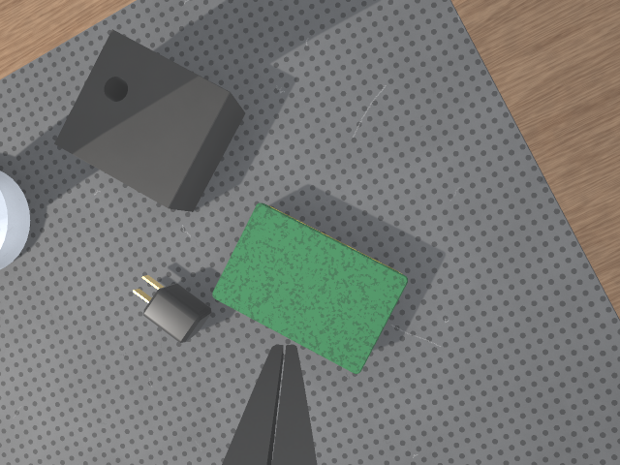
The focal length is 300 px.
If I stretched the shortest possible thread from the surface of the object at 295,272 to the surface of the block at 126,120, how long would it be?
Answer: About 5 cm.
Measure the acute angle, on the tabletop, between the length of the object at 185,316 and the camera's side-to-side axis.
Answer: About 35 degrees.
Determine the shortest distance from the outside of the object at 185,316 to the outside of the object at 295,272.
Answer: About 2 cm.
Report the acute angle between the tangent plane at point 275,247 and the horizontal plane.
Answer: About 0 degrees.
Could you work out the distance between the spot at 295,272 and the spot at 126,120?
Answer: About 15 cm.
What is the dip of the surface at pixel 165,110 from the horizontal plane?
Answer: About 0 degrees.
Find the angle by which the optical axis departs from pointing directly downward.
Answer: About 4 degrees.
